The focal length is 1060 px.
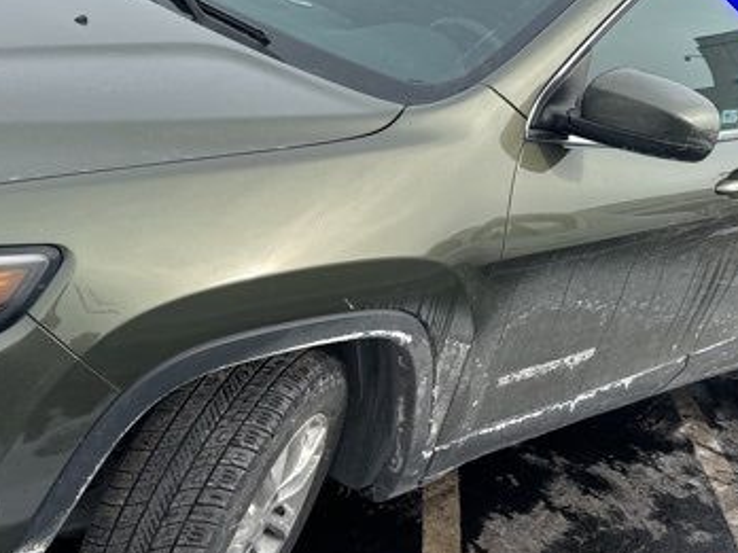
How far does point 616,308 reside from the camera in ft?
9.18

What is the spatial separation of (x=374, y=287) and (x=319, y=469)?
53 centimetres

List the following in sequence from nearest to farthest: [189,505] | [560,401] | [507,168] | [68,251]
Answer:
[68,251] < [189,505] < [507,168] < [560,401]

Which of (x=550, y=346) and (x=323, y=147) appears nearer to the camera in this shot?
(x=323, y=147)

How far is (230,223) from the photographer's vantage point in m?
1.83

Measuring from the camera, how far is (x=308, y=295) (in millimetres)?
1934

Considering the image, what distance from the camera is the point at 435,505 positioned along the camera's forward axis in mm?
3331

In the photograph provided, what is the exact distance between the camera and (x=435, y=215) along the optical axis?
2.16 metres

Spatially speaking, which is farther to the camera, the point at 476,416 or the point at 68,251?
the point at 476,416

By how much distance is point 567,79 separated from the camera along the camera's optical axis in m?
2.45

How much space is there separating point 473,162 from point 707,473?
2357mm

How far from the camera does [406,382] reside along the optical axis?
89.5 inches

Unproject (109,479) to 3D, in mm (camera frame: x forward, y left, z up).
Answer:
(1980, 494, -388)

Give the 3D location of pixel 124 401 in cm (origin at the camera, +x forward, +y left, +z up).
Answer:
(174, 41, -21)

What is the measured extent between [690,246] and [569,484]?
43.8 inches

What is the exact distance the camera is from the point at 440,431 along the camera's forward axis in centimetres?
247

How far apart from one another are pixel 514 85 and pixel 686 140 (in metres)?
0.39

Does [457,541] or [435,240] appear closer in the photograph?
[435,240]

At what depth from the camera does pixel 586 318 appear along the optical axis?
2.71 m

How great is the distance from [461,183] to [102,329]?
0.86 m

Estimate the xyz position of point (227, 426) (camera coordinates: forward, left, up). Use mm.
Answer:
(1980, 266, -284)

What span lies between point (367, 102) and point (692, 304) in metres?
1.37

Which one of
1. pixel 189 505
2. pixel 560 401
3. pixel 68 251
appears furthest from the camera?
pixel 560 401
